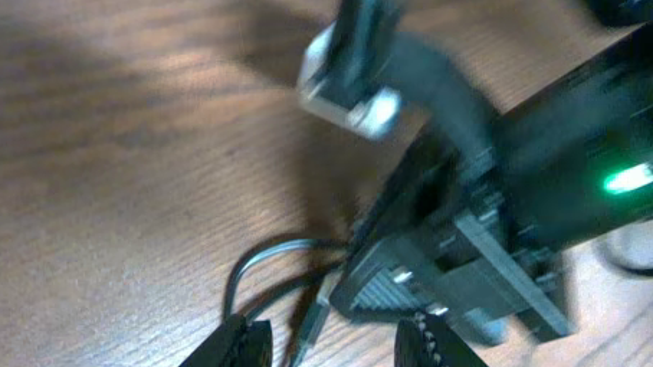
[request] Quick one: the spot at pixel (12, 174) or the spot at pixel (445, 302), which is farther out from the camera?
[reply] The spot at pixel (12, 174)
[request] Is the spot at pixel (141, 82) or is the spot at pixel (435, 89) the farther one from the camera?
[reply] The spot at pixel (141, 82)
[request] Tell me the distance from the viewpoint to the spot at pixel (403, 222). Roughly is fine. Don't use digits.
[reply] Sixteen centimetres
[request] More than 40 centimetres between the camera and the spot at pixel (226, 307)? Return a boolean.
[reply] False
